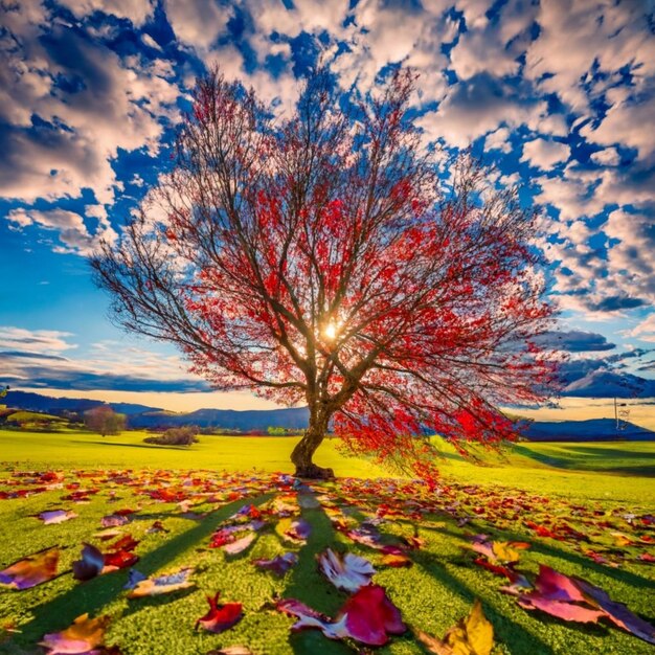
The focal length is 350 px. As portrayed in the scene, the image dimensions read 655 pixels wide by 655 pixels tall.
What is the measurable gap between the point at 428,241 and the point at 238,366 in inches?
209

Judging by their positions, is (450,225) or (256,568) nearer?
(256,568)

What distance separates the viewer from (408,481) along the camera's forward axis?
36.2 feet

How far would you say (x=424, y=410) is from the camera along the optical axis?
25.7 feet

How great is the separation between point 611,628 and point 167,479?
7.19 meters

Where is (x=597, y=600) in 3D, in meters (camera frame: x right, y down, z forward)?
(1.59, 1.61, 2.09)

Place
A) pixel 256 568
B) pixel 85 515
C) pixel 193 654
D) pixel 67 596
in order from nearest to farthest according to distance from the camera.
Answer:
pixel 193 654, pixel 67 596, pixel 256 568, pixel 85 515

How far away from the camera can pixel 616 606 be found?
204 centimetres

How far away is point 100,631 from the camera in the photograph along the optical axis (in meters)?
1.55

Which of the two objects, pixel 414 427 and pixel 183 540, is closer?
pixel 183 540

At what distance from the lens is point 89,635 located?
60.2 inches

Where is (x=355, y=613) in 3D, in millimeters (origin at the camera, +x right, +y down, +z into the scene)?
(133, 1376, 1703)

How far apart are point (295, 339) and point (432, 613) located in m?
8.01

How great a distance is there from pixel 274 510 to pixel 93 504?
2.06 m

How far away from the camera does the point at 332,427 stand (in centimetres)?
1137

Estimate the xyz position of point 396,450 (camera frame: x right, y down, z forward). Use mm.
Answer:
(1834, 3290, 9477)

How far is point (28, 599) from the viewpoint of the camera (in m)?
1.89

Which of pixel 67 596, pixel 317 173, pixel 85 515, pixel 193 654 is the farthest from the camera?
pixel 317 173

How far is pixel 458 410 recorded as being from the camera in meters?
7.83

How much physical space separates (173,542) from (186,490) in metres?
3.09

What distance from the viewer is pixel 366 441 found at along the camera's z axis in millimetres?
10086

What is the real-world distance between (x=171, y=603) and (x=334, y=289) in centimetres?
748

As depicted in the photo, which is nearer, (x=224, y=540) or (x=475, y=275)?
(x=224, y=540)
